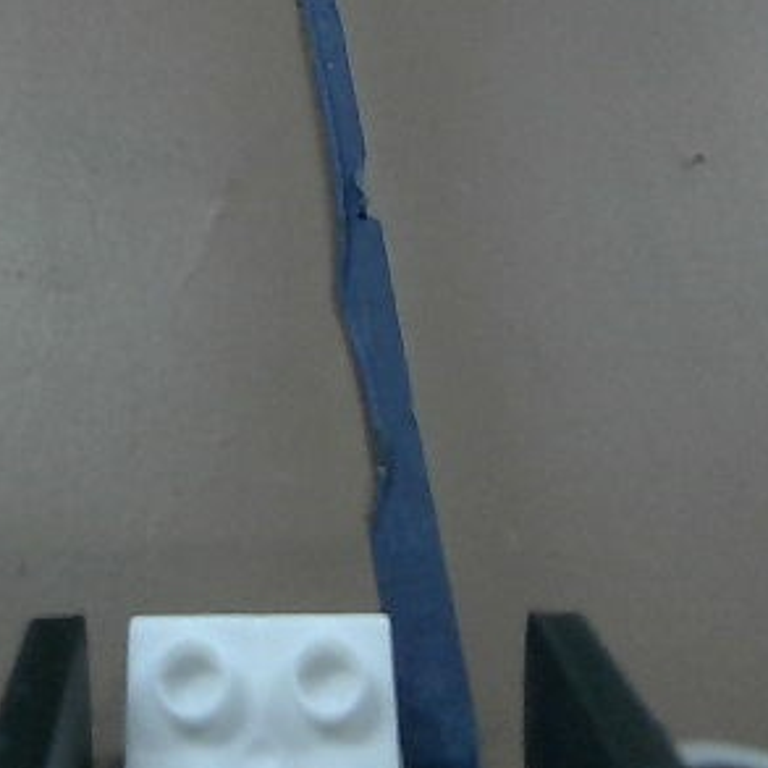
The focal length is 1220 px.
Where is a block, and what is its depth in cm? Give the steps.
Location: (266, 766)
Opposite edges: (127, 741), (397, 741)
Apparent span = 397 - 127 = 270 px
Physical span ≈ 3.1 cm
Depth = focal length × physical span / apparent span = 1220 × 3.1 / 270 = 14.0 cm
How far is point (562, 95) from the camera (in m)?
0.214
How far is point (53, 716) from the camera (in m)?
0.130
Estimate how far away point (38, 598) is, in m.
0.172
